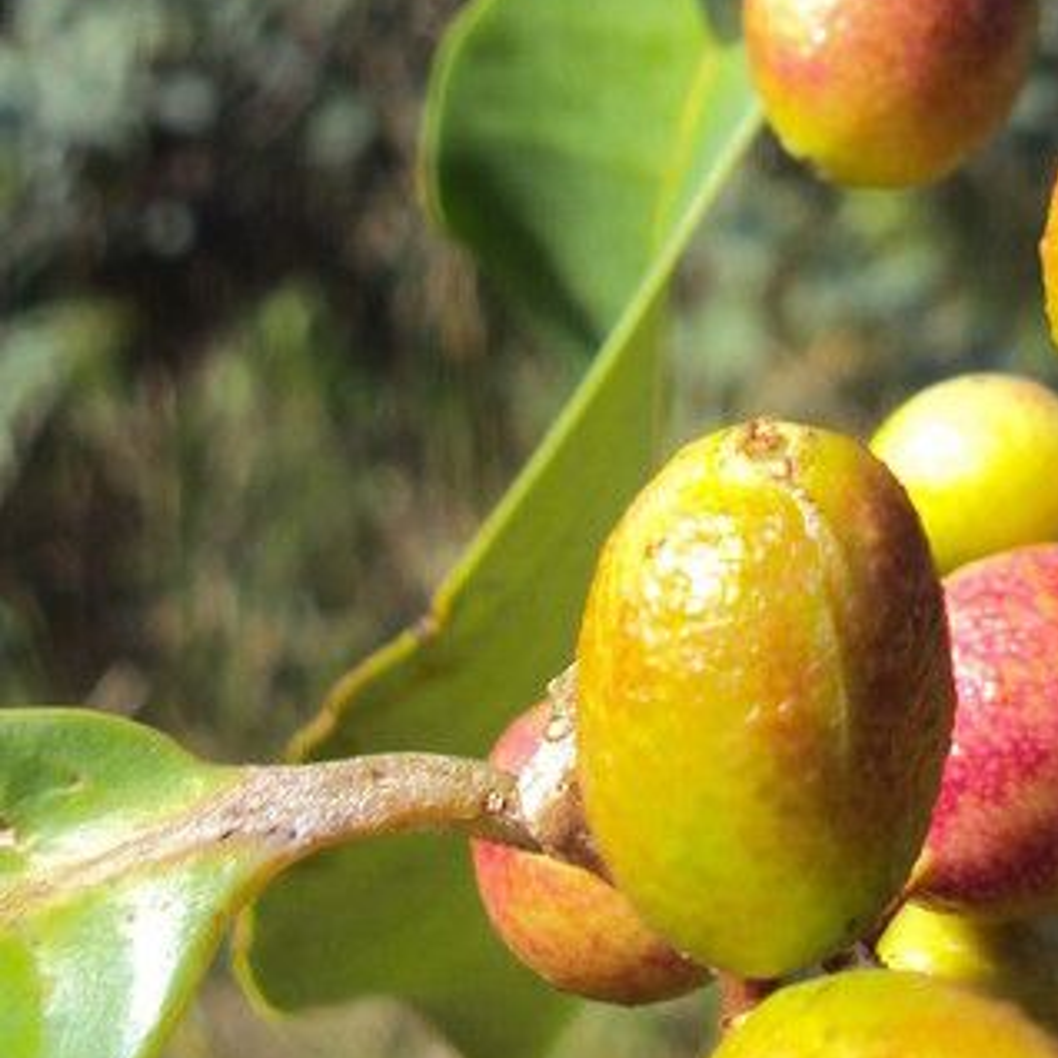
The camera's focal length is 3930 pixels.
Question: width of the green and red fruit @ (763,700)? Use centimetres.
Answer: Probably around 1.2 cm.

Question: Sanity check: how long is the green and red fruit @ (763,700) really? Use centimetres.
Answer: I'd put the green and red fruit @ (763,700) at 1.8 cm.

Question: nearer the camera? the green and red fruit @ (763,700) or the glossy green leaf @ (533,211)
Answer: The closer one is the green and red fruit.

